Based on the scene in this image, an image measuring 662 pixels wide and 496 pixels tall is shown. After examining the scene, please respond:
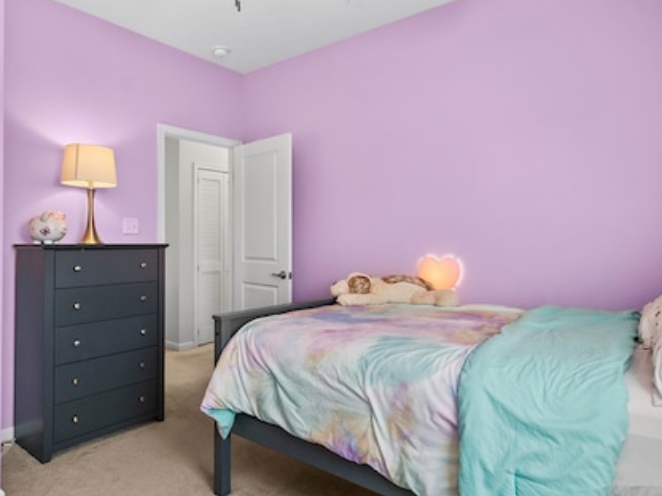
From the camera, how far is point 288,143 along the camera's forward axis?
3829 millimetres

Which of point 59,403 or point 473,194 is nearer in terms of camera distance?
point 59,403

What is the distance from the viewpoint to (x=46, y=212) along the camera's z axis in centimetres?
291

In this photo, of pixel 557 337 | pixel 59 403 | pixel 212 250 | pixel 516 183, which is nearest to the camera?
pixel 557 337

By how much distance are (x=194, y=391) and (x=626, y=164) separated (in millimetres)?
3223

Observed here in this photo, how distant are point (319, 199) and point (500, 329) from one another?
7.25 feet

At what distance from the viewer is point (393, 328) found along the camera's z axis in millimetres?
2141

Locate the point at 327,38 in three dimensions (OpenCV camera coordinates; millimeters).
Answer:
(-41, -1655, 3790)

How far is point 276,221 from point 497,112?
5.94 ft

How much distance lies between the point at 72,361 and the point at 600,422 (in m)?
2.55

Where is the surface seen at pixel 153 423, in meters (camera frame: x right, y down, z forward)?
(-1.15, 1.13, 3.07)

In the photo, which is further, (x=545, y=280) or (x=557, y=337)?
(x=545, y=280)

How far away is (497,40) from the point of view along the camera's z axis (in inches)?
123

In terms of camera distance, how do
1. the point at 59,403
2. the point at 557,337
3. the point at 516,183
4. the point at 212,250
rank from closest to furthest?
the point at 557,337 → the point at 59,403 → the point at 516,183 → the point at 212,250

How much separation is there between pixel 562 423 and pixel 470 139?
225 centimetres

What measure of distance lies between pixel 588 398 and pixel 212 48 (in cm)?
361

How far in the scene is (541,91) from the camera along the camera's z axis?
2989 millimetres

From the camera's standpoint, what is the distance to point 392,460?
64.3 inches

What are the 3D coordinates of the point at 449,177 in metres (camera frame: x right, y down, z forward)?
(0.79, -0.48, 3.35)

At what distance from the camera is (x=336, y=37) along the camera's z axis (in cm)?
377

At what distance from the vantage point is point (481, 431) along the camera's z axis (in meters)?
1.45

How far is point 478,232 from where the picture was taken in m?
3.23
